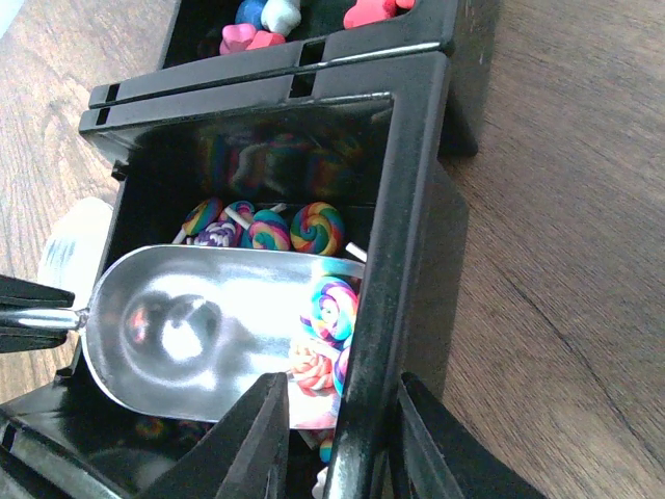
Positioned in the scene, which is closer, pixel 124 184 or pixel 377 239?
pixel 377 239

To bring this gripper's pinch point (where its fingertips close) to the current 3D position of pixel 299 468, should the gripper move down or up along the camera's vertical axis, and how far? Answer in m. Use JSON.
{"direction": "down", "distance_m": 0.042}

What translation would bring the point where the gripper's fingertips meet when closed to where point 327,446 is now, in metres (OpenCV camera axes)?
(-0.003, 0.036, 0.050)

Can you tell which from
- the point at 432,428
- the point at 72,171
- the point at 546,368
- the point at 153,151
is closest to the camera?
the point at 432,428

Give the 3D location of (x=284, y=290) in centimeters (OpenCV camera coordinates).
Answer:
(-1.6, 1.4, 13.6)

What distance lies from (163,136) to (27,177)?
0.301 m

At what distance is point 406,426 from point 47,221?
0.343 meters

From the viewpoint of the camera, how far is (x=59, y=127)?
1.124ft

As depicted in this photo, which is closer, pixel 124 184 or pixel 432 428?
pixel 432 428

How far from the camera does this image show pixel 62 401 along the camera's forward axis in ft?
0.515

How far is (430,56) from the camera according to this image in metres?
0.081

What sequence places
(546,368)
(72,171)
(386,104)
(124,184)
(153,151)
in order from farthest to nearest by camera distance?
(72,171)
(124,184)
(153,151)
(546,368)
(386,104)

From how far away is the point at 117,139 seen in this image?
14.8 centimetres

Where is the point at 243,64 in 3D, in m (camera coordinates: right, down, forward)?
(-0.024, -0.051, 0.111)

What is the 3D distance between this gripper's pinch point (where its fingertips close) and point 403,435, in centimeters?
2.2

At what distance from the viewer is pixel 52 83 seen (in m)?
0.372

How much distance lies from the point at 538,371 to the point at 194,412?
11.2 cm

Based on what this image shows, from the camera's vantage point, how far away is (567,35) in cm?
14.8

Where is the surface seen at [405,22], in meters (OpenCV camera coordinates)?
(0.016, -0.049, 0.086)

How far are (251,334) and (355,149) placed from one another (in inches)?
2.77

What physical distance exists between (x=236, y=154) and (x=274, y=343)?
2.59 inches

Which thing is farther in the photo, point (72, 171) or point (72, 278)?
point (72, 171)

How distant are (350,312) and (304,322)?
1.7 centimetres

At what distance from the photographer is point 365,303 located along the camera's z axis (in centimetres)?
8.0

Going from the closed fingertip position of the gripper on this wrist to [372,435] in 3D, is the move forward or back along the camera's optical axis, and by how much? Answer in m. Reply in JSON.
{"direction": "back", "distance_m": 0.020}

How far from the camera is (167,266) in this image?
14.0 cm

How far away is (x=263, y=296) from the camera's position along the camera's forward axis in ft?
0.452
